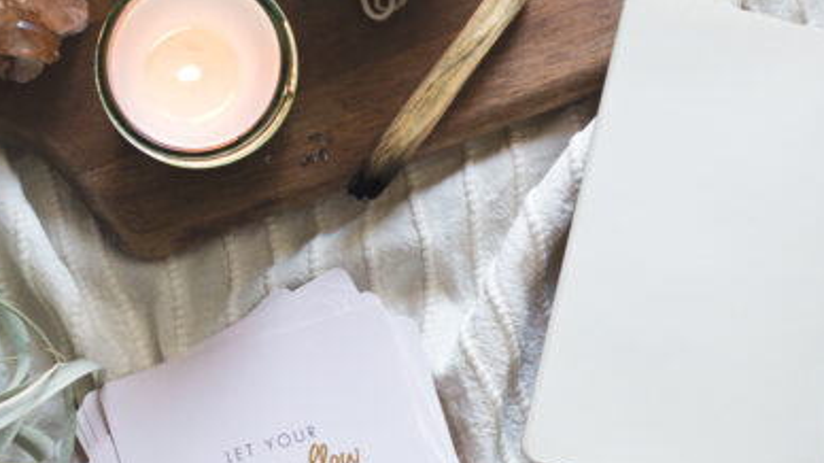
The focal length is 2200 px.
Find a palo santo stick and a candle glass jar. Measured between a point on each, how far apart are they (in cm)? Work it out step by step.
Palo santo stick: at (440, 86), depth ≈ 81.8 cm
Candle glass jar: at (198, 66), depth ≈ 80.3 cm
Gap across the image ≈ 8.9 cm
Depth gap = 81.8 - 80.3 = 1.5 cm
Straight-line distance = √(gap across the image² + depth gap²) = √(8.9² + 1.5²) = 9.0 cm
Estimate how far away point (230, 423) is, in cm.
82.3
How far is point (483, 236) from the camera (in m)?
0.84
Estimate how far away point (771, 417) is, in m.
0.82
